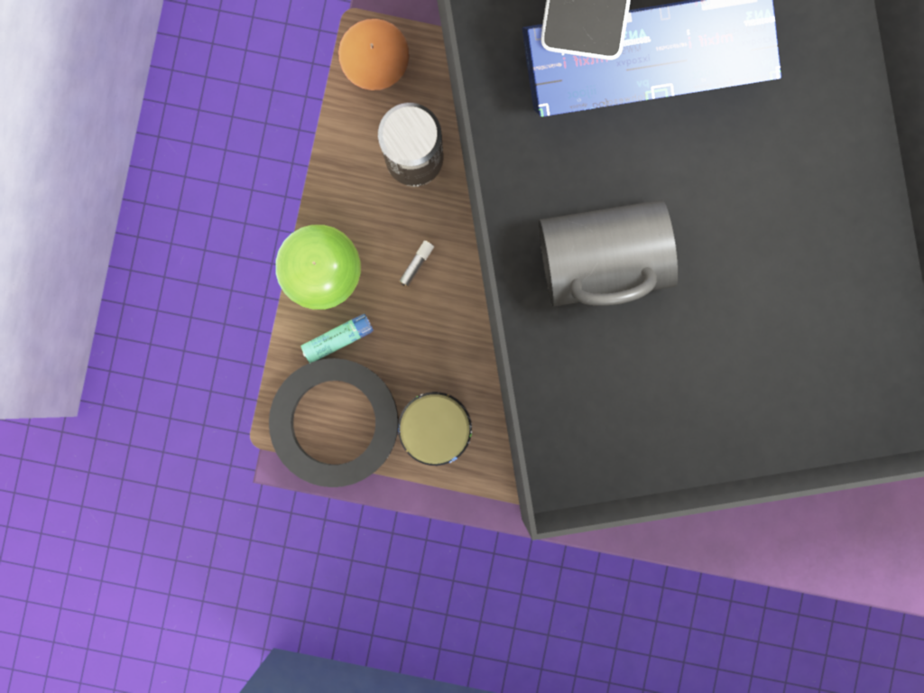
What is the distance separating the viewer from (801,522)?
145.2 centimetres

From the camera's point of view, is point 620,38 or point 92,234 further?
point 92,234

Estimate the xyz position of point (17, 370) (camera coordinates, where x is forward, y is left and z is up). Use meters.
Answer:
(1.818, 0.506, -0.027)

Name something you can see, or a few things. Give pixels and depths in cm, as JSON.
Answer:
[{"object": "battery", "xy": [337, 338], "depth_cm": 143.8}]

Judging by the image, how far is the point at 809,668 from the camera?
213.2cm

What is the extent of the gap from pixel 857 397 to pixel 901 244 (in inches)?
5.72

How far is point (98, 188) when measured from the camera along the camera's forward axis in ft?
6.62

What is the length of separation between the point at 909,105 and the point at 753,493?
1.278ft

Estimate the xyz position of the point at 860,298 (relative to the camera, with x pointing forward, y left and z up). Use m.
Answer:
(1.456, -0.363, 0.044)

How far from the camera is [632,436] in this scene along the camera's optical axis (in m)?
1.45

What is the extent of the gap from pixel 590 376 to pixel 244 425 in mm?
806

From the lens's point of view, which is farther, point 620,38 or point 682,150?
point 682,150

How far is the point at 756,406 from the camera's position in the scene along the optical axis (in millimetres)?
1453

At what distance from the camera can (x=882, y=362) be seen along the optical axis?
57.25 inches

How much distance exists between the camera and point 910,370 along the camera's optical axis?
145.4 centimetres

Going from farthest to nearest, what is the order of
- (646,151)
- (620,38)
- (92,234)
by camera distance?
(92,234)
(646,151)
(620,38)

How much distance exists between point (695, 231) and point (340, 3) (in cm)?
87.8

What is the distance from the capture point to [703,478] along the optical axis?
1450 millimetres
